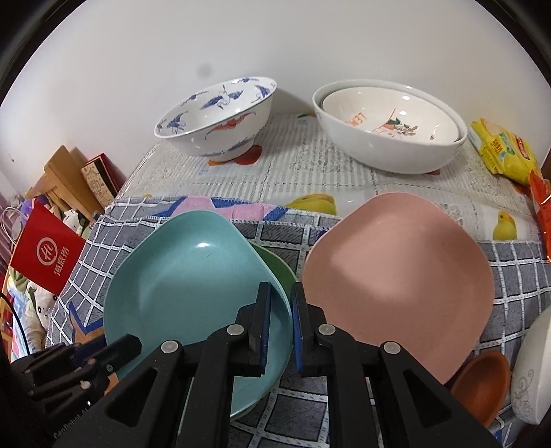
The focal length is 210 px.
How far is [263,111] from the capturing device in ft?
0.728

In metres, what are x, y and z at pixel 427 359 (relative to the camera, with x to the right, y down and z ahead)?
(0.103, 0.087, 0.102)

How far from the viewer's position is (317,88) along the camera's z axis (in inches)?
11.20

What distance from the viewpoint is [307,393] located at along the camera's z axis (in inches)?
4.68

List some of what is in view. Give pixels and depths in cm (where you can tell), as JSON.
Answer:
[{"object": "green plate", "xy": [275, 265]}, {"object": "white bowl", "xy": [389, 127], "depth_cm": 24.8}, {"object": "orange bowl", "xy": [482, 385]}, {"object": "red bag", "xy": [45, 255]}, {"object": "teal plate", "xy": [193, 286], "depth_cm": 14.3}, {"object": "pink plate", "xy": [395, 275], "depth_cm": 14.8}]

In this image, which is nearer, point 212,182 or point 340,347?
point 340,347

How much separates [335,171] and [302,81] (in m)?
0.185

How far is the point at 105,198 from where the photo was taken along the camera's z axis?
1.771ft

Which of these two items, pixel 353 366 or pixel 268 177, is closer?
pixel 353 366

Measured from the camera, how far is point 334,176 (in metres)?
0.225

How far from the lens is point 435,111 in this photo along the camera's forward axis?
197mm

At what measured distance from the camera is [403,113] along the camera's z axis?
0.241m

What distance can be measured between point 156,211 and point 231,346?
22.8 centimetres

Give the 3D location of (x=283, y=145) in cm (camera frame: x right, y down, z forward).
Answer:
(0.4, -12.4, 27.7)

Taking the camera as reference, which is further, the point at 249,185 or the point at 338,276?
the point at 249,185

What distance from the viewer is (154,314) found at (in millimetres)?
138

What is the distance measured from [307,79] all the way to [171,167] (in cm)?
26.4

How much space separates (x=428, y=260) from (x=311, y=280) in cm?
10.4
